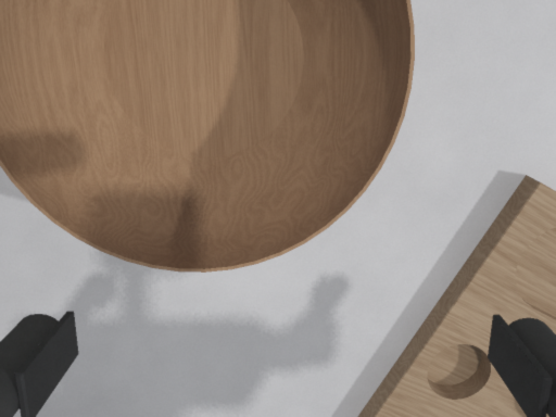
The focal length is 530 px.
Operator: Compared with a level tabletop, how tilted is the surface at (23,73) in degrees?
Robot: 61
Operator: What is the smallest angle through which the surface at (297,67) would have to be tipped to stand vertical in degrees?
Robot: 89
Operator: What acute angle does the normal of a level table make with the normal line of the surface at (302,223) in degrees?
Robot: 79
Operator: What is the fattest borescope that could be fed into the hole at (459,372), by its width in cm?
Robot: 3.4
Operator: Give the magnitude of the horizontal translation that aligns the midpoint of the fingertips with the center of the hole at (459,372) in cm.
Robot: 14.1
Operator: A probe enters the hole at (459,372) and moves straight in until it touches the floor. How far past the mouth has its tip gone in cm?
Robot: 1.3
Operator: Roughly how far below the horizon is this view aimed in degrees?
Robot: 72
